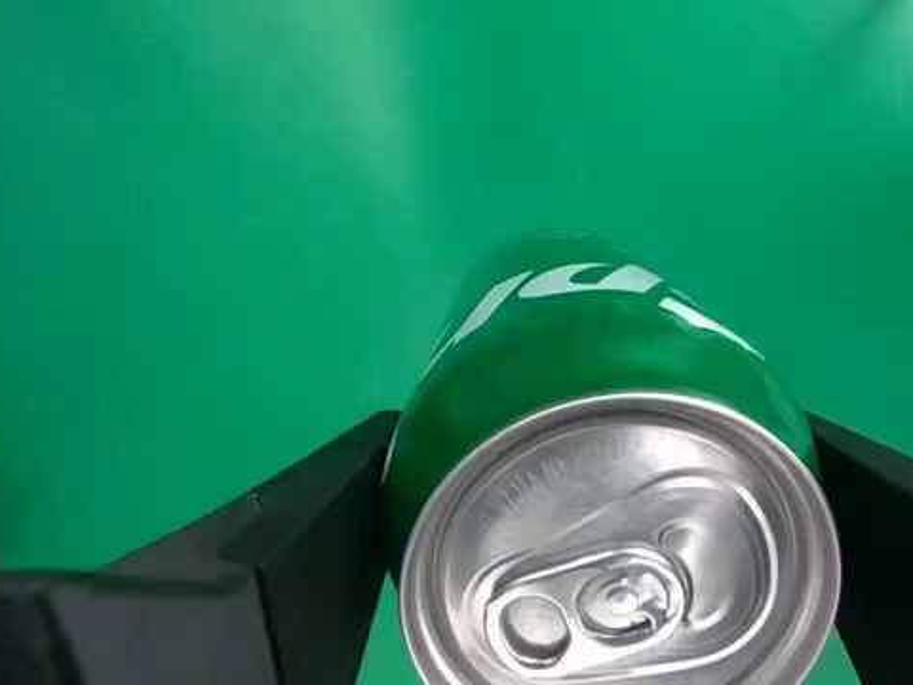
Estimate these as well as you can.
From the lens, the can at <609, 514> is about 8 centimeters away.
